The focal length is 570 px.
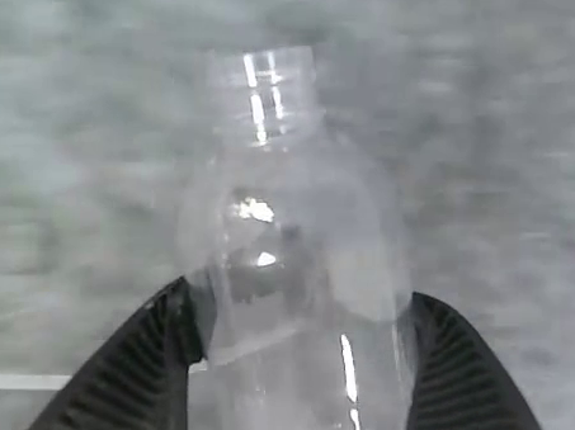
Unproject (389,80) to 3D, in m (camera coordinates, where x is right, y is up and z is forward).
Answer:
(0.022, 0.029, 0.124)

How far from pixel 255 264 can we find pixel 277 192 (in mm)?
17

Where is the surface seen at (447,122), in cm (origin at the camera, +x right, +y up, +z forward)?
(3.6, 2.1, 12.9)

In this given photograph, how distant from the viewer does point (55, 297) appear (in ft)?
0.41

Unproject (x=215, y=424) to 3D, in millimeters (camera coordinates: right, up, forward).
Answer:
(-16, -48, 132)

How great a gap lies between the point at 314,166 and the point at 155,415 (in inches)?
2.23

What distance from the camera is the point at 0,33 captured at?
112 mm

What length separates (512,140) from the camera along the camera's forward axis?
0.434 feet

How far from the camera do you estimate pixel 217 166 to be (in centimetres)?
12.0

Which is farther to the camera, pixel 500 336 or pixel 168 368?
pixel 500 336

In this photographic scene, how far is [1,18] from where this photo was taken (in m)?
0.11

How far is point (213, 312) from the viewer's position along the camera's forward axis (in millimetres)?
126

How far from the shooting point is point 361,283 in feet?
0.42

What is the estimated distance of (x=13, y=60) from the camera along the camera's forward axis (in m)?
0.11

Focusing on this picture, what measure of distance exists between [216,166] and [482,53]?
0.211 feet

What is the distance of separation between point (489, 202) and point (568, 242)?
25mm

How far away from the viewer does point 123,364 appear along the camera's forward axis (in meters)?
0.10

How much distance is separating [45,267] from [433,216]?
0.284ft

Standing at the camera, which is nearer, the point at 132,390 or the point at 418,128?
the point at 132,390

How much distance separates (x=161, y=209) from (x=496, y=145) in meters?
0.08
